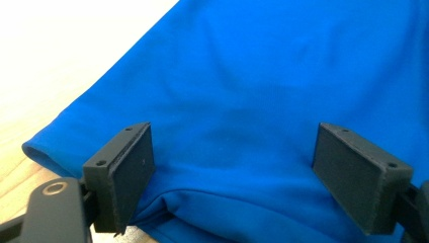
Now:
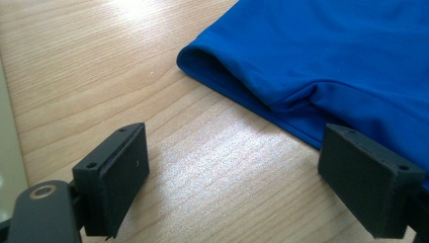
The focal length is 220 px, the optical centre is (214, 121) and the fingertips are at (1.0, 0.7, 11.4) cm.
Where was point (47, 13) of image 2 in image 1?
out of view
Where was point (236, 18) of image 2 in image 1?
[115, 81]
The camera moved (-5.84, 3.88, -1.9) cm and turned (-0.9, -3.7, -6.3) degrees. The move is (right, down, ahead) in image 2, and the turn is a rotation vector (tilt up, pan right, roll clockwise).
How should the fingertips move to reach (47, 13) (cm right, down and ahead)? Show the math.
In image 1: out of view, so can't triangulate
Depth ≈ 15.8 cm
Right of the camera = (x − centre x) × depth / focal length = (47 − 214) × 15.8 / 220 = -12.0 cm
Down from the camera = (y − centre y) × depth / focal length = (13 − 121) × 15.8 / 220 = -7.8 cm
Offset = (right, down, depth) − fingertips = (-12.0, -7.8, 15.8) − (1.0, 0.7, 11.4) = (-13.0, -8.5, 4.4) cm
Would closing now pinch that exact spot? no
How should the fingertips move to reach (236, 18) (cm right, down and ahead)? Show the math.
In image 1: (115, 81)
Lens distortion: small
With the camera's turn undone = (115, 81) rotated by (0.9, 3.7, 6.3) degrees = (136, 69)
Parallax in x = 136 − 236 = -100 px
Pixels from centre = 136 − 214 = -78 px
Depth = (focal length × move right − pixels from centre × move ahead) / parallax = (220 × (-5.84) − (-78) × (-1.9)) / (-100) = (-1284.8 − 148.2) / (-100) = -1433 / (-100) = 14.3 cm
Right of the camera = (x − centre x) × depth / focal length = (236 − 214) × 14.3 / 220 = 1.4 cm
Down from the camera = (y − centre y) × depth / focal length = (18 − 121) × 14.3 / 220 = -6.7 cm
Offset = (right, down, depth) − fingertips = (1.4, -6.7, 14.3) − (1.0, 0.7, 11.4) = (0.4, -7.4, 2.9) cm
Would closing now pinch that exact spot? no
